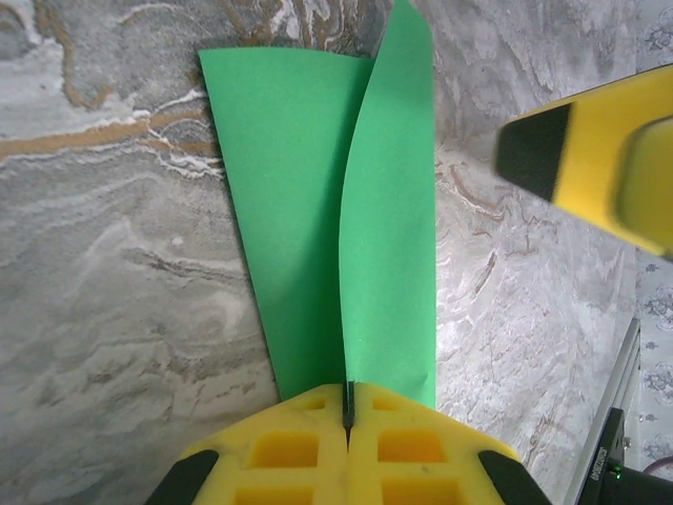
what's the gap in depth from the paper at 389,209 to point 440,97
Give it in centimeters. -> 3.2 centimeters.
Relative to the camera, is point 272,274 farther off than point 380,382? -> Nope.
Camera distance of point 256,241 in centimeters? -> 8.0 centimeters.
